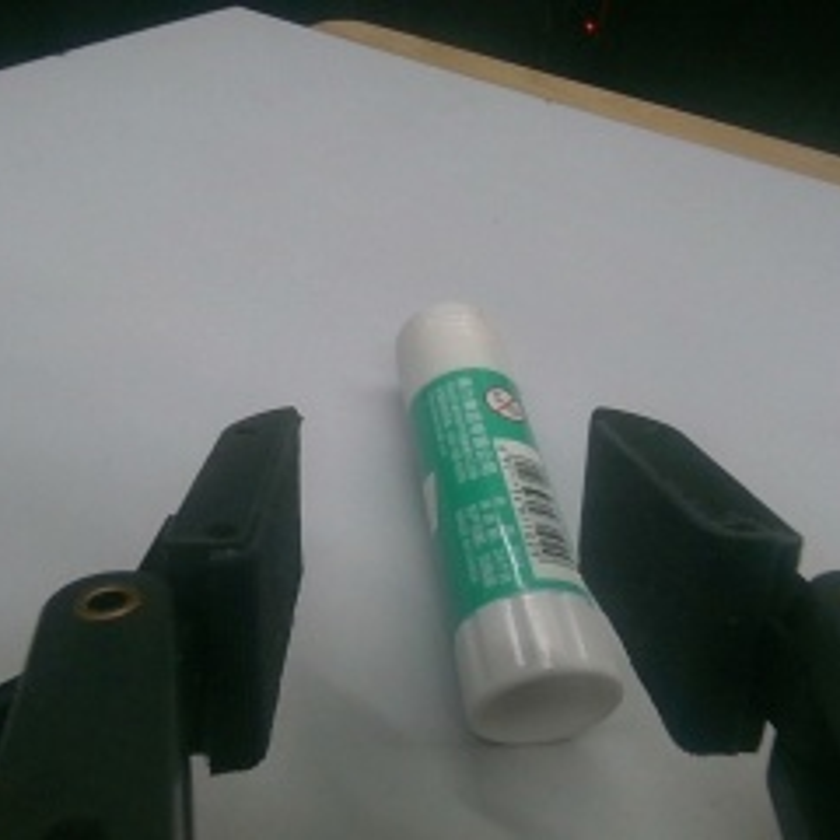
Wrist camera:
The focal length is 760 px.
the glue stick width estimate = 2.3 centimeters.
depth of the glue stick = 13.2 centimeters.
